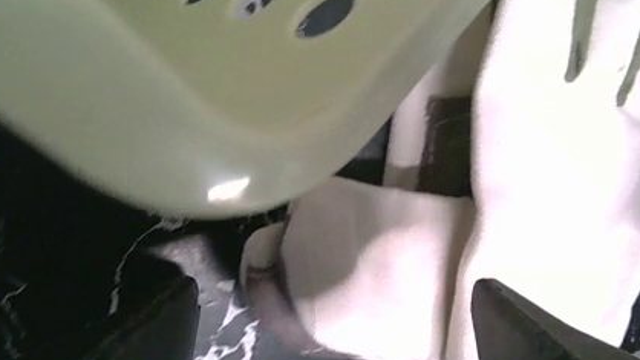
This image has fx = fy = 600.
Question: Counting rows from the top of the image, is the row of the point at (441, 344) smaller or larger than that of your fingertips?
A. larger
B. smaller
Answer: A. larger

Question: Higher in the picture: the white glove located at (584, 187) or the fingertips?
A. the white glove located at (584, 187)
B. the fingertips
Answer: A. the white glove located at (584, 187)

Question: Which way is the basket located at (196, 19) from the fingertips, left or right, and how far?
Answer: 1.9 centimetres to the left.

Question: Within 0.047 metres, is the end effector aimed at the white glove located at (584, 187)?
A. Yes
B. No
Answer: B. No

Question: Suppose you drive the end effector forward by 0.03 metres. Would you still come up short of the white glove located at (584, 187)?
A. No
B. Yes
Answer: B. Yes

